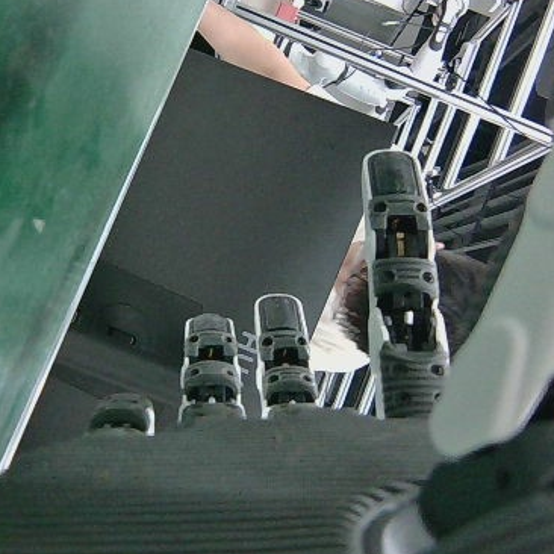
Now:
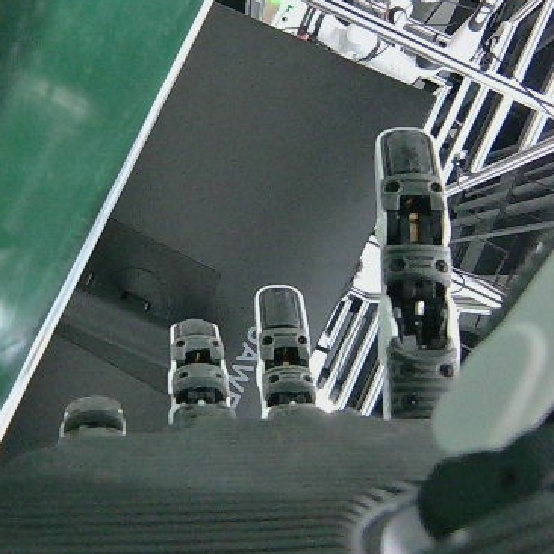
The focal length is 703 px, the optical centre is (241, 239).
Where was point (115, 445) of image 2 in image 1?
on the gripper
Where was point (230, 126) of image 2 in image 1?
[208, 164]
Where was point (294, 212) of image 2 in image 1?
[273, 243]
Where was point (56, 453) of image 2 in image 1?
on the gripper
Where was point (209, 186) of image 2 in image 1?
[191, 222]
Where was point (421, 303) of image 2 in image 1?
moved
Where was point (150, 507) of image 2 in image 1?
on the gripper
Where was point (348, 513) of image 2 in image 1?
on the gripper
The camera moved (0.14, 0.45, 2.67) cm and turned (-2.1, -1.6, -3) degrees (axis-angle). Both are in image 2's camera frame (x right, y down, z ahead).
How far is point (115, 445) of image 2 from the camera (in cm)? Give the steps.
Match in image 1: it moves with the camera, so can't triangulate
Depth ~ 8.1 cm
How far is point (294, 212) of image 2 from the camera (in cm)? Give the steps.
Match in image 1: (273, 243)
Lens distortion: small
Corrected for the turn = (273, 243) rotated by (2.1, 1.6, 3) degrees = (293, 219)
Parallax in y = 219 - 212 = 7 px, too small to triangulate
Depth ~ 58.7 cm
